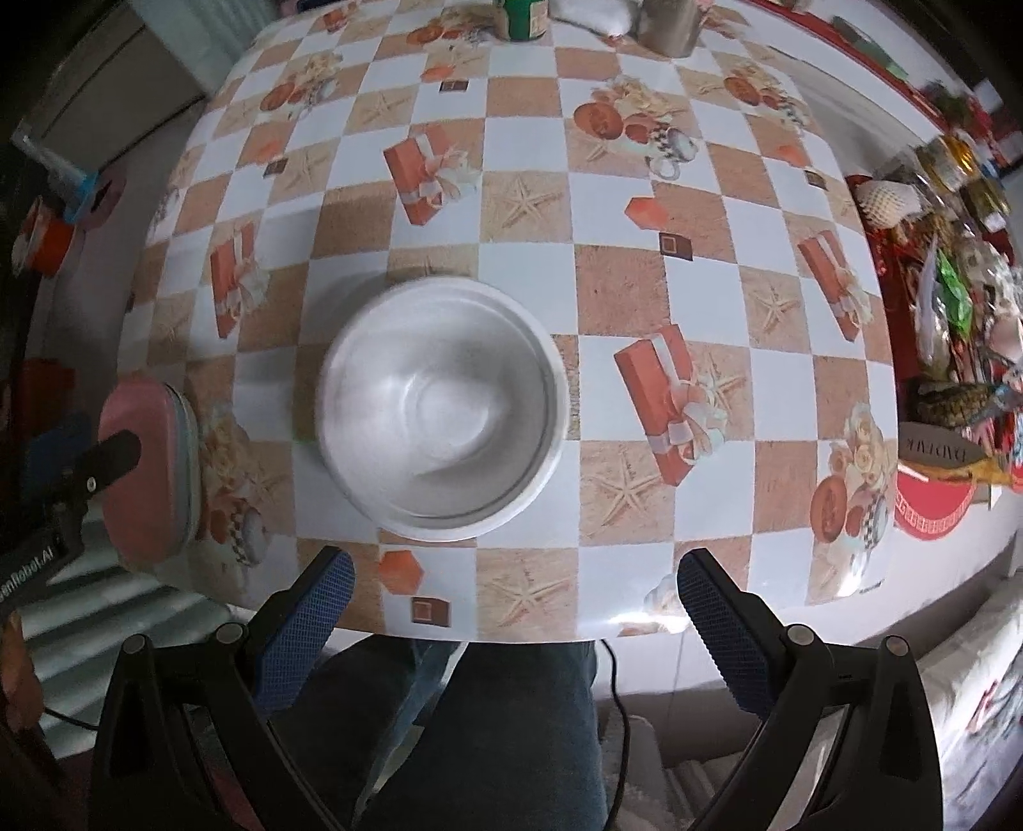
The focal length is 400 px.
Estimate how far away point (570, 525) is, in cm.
23.6
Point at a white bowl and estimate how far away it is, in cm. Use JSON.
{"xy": [442, 409], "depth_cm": 23.1}
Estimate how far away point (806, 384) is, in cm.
23.7
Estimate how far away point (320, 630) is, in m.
0.084
